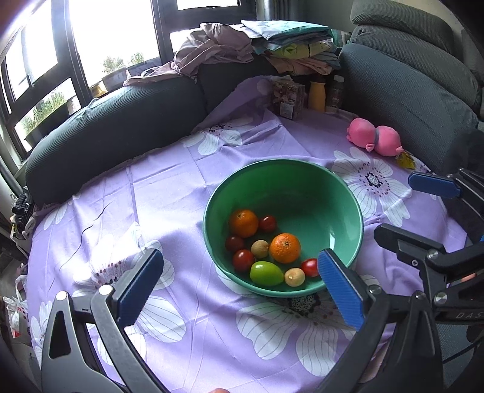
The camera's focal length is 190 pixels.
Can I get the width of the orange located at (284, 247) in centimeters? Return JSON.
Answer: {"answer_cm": 4.1}
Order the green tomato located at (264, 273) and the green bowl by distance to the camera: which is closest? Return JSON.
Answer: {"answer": "green tomato"}
